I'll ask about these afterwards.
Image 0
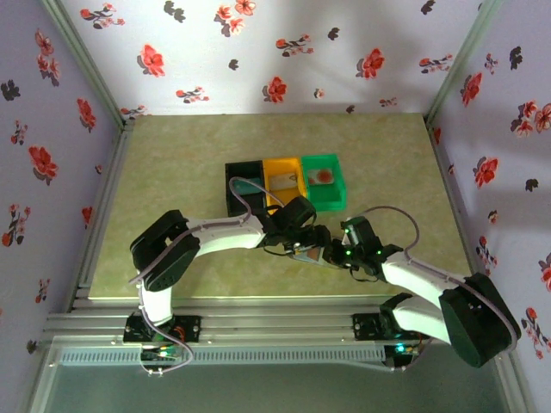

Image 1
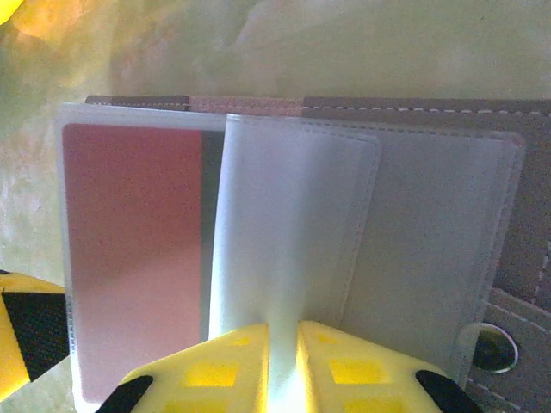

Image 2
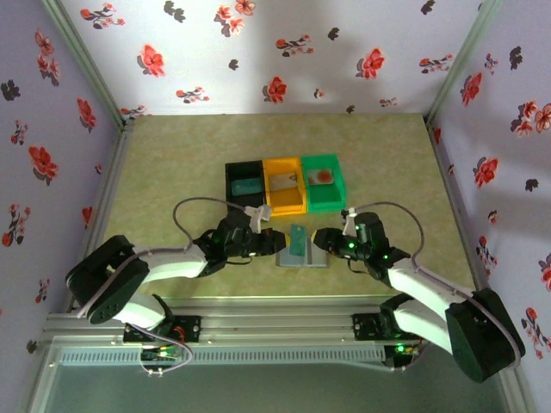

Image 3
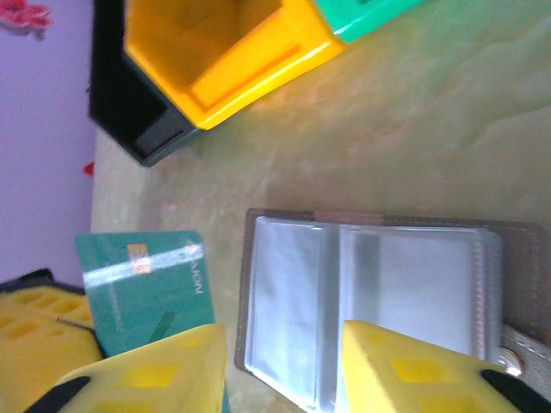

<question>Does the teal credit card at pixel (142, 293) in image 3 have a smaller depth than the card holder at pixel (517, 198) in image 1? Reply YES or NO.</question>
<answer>NO</answer>
